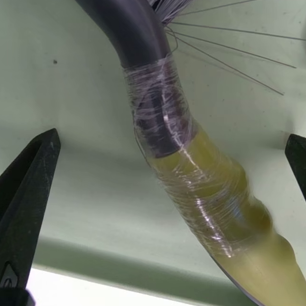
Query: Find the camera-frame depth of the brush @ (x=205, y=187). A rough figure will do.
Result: Relative to the camera, the brush @ (x=205, y=187) sits at a depth of 10 centimeters.
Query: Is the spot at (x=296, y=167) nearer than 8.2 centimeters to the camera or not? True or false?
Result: False
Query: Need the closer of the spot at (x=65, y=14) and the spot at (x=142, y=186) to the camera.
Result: Between the spot at (x=65, y=14) and the spot at (x=142, y=186), the one closer to the camera is the spot at (x=65, y=14).
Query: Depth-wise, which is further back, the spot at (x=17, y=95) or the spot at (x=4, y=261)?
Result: Ranking the spot at (x=17, y=95) and the spot at (x=4, y=261) by depth, the farther comes out as the spot at (x=17, y=95).
